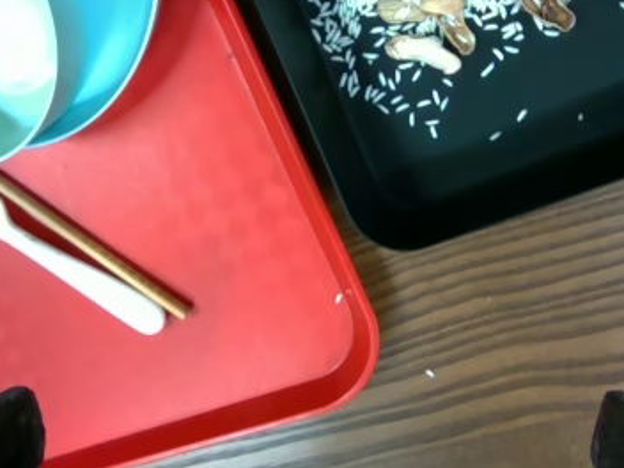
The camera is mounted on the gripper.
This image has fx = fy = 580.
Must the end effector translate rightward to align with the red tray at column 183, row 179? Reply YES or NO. NO.
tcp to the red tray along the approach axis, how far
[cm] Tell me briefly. 21.0cm or so.
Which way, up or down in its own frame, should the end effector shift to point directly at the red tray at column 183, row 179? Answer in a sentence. It's down in the gripper's frame.
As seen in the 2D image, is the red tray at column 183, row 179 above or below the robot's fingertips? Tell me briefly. The red tray at column 183, row 179 appears above the robot's fingertips in the 2D image.
